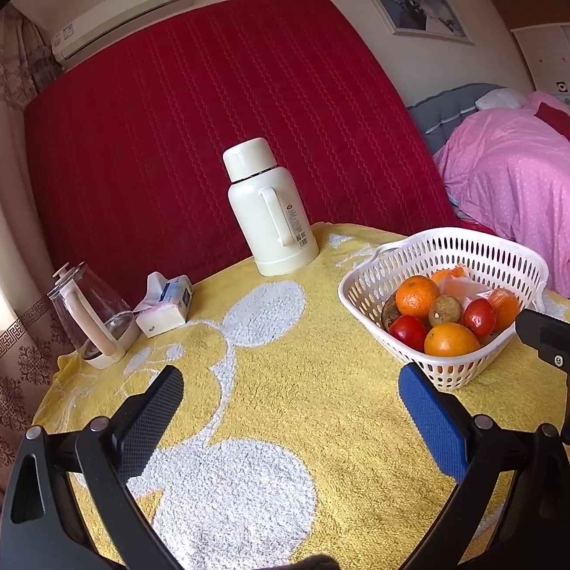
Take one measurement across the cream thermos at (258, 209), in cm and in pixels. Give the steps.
Actual span ≈ 11.8 cm
Edge pixels: (236, 218), (299, 194)
Span in the image = √((299 − 236)² + (218 − 194)²) = 67 px
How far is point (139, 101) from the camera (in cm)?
78.2
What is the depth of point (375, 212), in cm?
101.9
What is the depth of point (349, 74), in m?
0.91
